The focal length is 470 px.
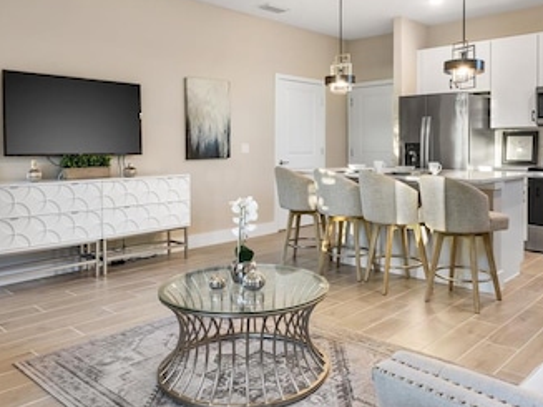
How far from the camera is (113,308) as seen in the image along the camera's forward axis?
11.9 feet

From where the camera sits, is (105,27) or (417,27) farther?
(417,27)

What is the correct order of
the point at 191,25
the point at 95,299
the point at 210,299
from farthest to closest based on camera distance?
the point at 191,25
the point at 95,299
the point at 210,299

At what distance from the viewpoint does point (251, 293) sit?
2.39 metres

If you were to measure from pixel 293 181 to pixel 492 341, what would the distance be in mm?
2264

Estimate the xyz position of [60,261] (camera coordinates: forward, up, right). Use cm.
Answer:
(450, -49, -188)

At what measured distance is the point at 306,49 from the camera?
6.70 meters

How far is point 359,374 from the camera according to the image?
249 centimetres

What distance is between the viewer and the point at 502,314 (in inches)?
129

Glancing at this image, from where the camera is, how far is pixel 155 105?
5.16m

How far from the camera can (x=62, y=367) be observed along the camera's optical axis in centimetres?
269

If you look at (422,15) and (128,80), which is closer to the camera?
(128,80)

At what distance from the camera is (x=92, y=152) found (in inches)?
183

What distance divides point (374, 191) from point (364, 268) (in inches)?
43.3

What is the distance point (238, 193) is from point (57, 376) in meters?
3.70

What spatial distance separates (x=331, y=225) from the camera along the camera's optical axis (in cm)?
443

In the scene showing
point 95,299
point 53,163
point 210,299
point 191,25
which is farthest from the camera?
point 191,25

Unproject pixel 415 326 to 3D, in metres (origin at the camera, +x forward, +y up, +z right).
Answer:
(3.13, -0.78, 0.95)

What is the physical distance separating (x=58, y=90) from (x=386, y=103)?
441cm

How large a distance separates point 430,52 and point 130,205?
4.23 m

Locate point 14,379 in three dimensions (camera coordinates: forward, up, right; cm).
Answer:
(260, -86, -128)

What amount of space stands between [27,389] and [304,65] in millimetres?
5375

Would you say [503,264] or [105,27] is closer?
[503,264]
